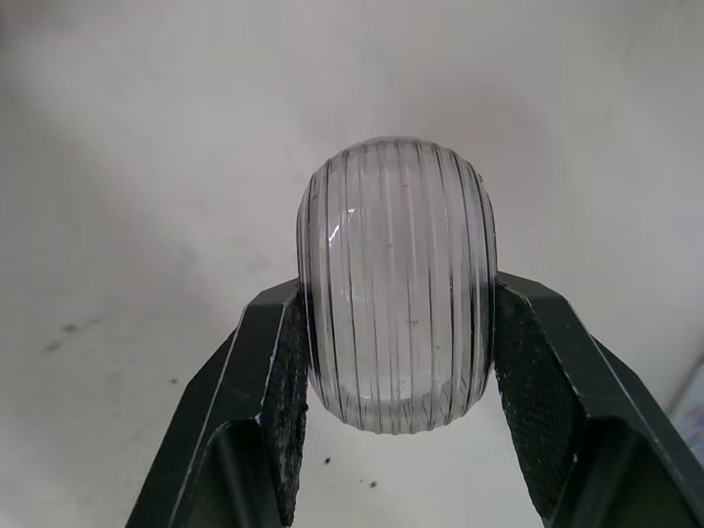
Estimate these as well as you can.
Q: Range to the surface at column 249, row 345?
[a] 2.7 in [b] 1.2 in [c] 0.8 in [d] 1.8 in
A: a
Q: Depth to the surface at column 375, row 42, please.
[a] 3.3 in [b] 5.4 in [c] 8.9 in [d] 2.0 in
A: b
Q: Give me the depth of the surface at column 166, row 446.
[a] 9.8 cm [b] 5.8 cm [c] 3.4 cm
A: b
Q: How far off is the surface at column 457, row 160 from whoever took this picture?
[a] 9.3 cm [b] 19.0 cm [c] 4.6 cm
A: a
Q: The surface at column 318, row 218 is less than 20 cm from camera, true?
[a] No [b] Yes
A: b
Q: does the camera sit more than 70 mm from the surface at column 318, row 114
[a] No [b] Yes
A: b
